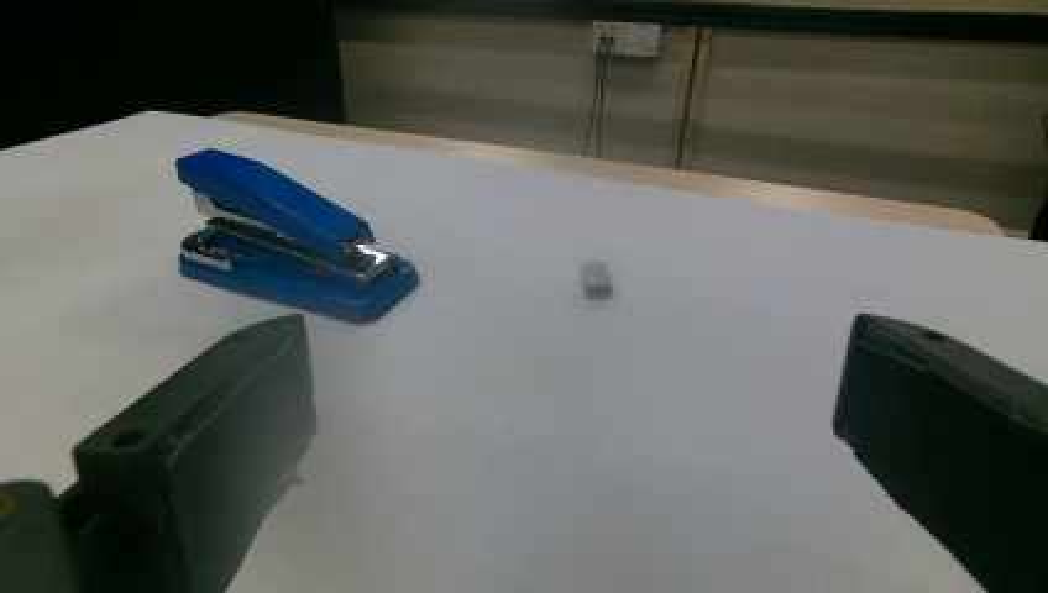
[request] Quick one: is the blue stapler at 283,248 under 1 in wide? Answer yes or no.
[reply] no
